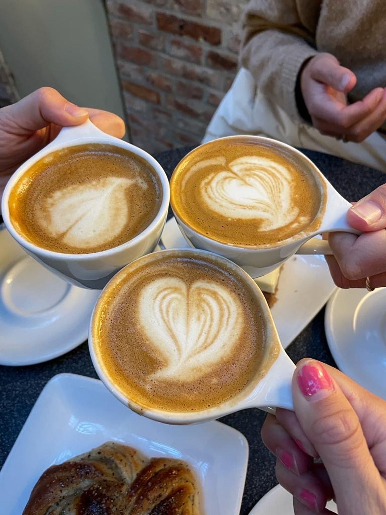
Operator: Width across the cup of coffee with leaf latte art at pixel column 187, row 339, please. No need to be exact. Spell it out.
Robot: Four inches.
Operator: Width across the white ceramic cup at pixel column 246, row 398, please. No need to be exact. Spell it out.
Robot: Four inches.
